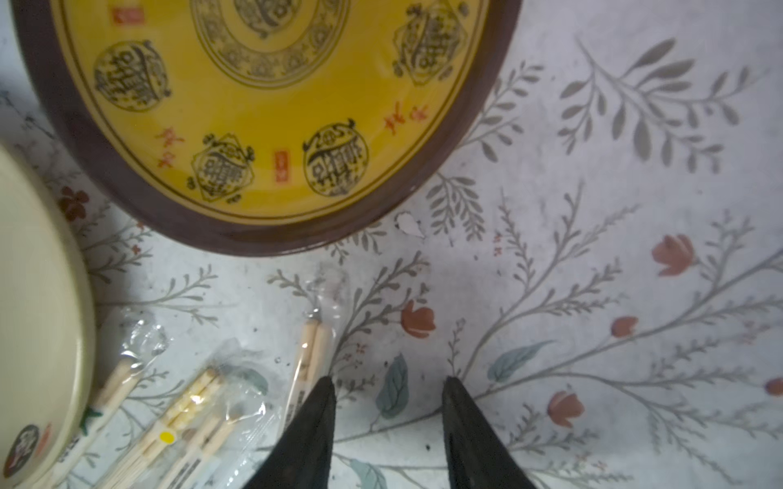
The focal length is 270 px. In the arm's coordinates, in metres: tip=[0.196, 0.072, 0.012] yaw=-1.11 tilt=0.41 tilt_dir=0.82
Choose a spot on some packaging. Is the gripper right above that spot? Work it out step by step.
Packaging: pixel (221, 413)
Going straight down, the gripper lands at: (392, 385)
Gap right in the image ≈ -0.071 m
Gap up in the image ≈ -0.019 m
Image right, in the arm's axes = (cos(yaw), sin(yaw)) = (cos(-1.11), sin(-1.11)) = (0.445, -0.896)
Image up, in the arm's axes = (-sin(yaw), cos(yaw)) = (0.896, 0.445)
Move = gap right · image right + gap up · image up = -0.071 · (0.445, -0.896) + (-0.019) · (0.896, 0.445) = (-0.049, 0.055) m
Goal = tip + move = (0.196, 0.072) + (-0.049, 0.055) = (0.147, 0.127) m
Distance to move = √((-0.049)² + 0.055²) = 0.074 m
Lined up (within 0.02 m)? 0.074 ≥ 0.02, so no
